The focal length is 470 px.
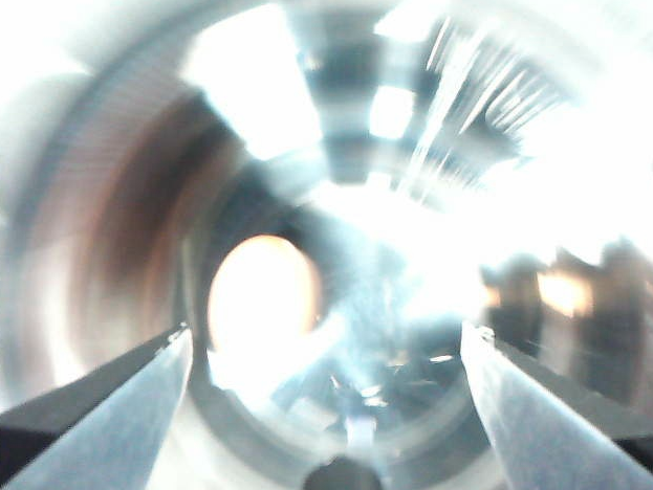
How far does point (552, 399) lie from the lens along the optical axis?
0.091 metres

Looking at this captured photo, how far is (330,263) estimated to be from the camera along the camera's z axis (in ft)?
0.884

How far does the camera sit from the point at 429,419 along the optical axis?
24.9 cm

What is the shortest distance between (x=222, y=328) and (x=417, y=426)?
0.115 meters

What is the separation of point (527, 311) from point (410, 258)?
0.068 m

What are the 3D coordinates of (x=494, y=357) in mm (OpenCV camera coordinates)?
(40, 27, 112)

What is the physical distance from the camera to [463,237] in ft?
0.869

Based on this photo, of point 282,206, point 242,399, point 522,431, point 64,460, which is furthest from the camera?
point 282,206

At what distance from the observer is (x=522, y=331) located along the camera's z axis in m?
0.249

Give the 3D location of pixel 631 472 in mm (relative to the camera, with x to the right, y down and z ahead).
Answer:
(43, 32, 66)

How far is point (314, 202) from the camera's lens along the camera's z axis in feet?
0.909

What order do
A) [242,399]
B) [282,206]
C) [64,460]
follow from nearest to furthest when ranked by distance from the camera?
[64,460] → [242,399] → [282,206]

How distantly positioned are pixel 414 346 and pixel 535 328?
63mm

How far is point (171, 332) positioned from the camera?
11.9 cm

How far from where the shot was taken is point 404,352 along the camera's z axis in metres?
0.258

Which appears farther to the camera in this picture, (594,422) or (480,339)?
(480,339)

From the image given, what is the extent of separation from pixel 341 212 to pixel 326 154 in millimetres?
35

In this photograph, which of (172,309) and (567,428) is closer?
(567,428)

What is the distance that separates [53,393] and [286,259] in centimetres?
17.9

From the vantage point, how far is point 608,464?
7.0cm

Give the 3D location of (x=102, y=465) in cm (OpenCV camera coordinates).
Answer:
(-3.7, 3.7, 8.0)

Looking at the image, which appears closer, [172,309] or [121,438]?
[121,438]

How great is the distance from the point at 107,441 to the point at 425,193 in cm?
22.2
